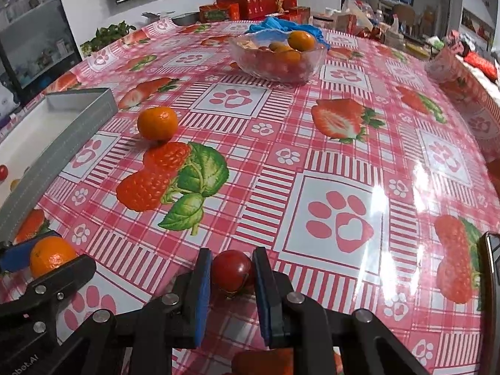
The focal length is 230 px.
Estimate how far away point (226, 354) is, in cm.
10.0
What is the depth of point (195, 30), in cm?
49.1
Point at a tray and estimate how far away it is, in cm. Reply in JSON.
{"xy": [54, 131], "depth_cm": 25.7}
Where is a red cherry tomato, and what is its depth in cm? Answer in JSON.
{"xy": [231, 267], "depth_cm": 10.6}
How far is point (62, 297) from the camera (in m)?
0.095
